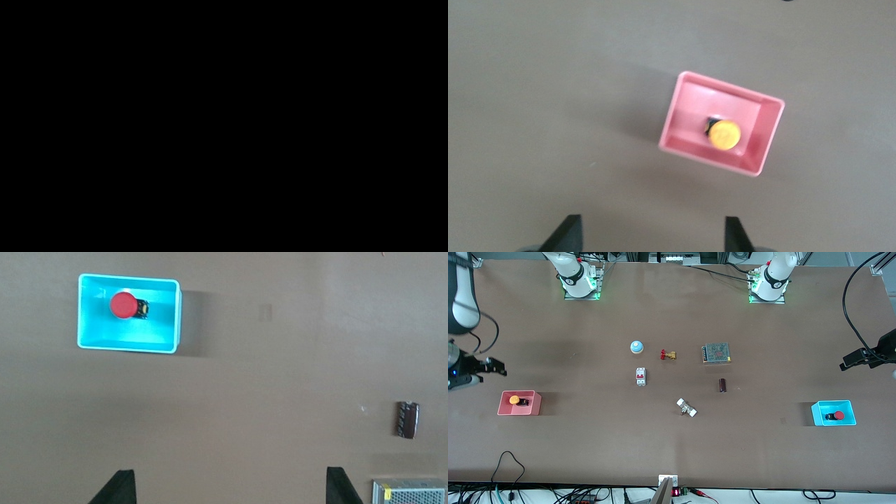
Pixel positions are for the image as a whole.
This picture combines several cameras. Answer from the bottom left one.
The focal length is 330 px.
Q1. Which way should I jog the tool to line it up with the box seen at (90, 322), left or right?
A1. Left, that's it.

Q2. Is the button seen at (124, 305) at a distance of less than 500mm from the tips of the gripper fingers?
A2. yes

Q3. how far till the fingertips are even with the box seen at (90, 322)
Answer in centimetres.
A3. Approximately 34cm.

